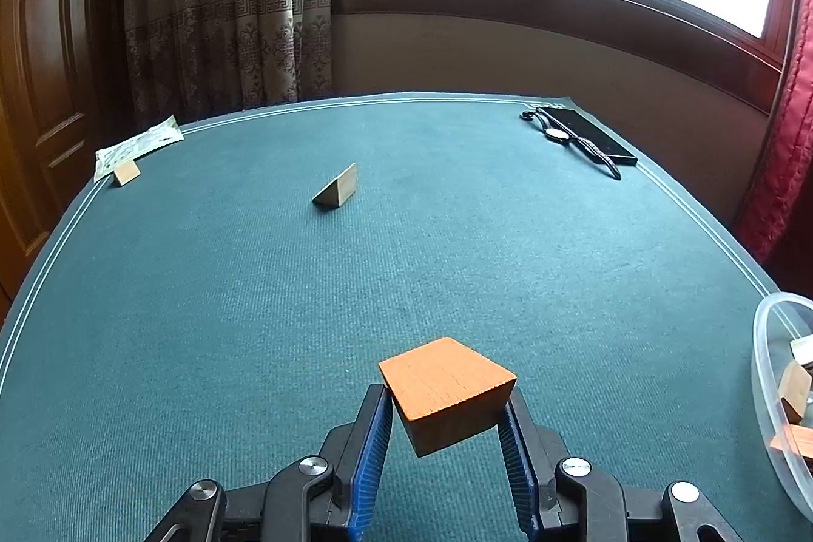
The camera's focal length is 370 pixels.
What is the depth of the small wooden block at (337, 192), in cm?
30.1
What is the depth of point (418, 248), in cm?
26.2
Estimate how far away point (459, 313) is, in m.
0.23
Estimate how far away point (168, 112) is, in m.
0.71
